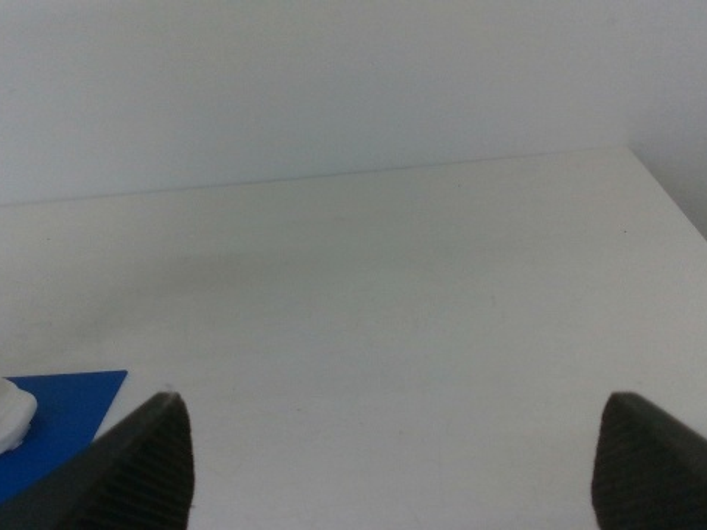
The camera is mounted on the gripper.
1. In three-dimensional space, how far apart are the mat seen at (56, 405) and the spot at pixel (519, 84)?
452mm.
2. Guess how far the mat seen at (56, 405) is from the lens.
384mm.
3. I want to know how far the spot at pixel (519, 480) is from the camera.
301mm.
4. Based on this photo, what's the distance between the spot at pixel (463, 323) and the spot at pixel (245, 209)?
262mm.
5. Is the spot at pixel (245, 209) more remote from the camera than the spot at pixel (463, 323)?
Yep.
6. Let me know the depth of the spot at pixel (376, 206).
571mm.
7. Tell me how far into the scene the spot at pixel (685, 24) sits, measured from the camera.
570mm.
